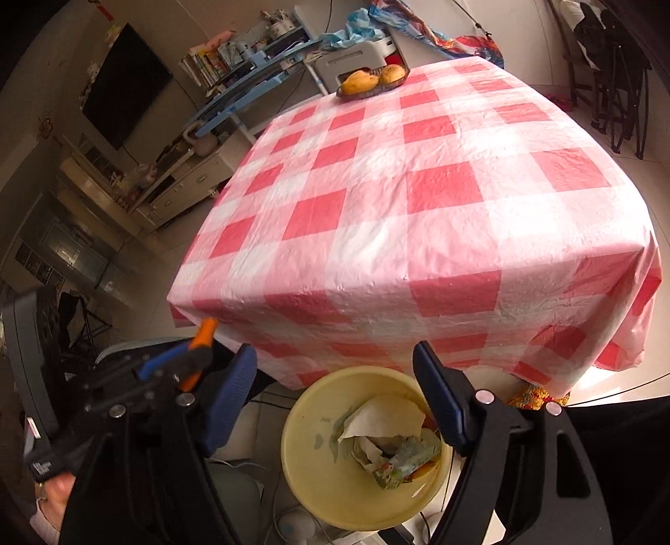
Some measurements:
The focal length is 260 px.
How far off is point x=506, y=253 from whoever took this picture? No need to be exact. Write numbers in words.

Twelve centimetres.

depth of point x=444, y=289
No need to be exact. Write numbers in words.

Fourteen centimetres.

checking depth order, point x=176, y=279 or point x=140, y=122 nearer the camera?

Point x=176, y=279.

